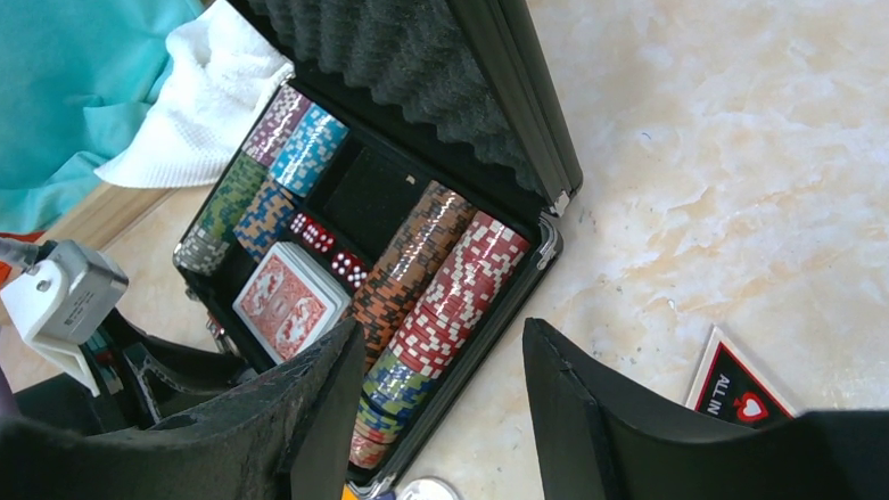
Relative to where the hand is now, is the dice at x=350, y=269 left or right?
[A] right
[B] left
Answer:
B
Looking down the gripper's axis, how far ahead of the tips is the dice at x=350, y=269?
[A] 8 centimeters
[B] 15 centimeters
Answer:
B
